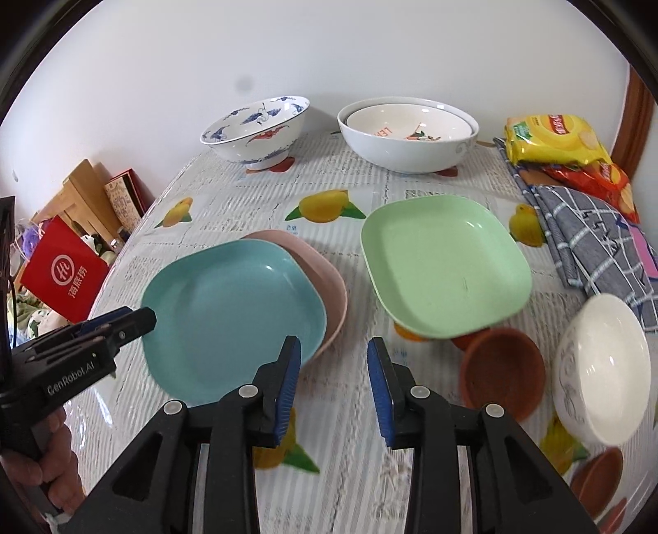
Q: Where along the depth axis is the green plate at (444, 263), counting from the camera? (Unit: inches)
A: About 8.8 inches.
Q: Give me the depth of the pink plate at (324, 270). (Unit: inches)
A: The camera is 7.9 inches from the pink plate at (324, 270).
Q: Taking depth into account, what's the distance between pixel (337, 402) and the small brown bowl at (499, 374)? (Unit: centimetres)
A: It's about 12.5 centimetres.
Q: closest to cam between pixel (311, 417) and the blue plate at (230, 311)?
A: Pixel (311, 417), it seems.
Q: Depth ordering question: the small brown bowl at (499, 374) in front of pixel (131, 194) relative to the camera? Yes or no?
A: Yes
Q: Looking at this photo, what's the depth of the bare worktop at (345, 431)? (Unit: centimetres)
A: Estimated at 15.8 centimetres.
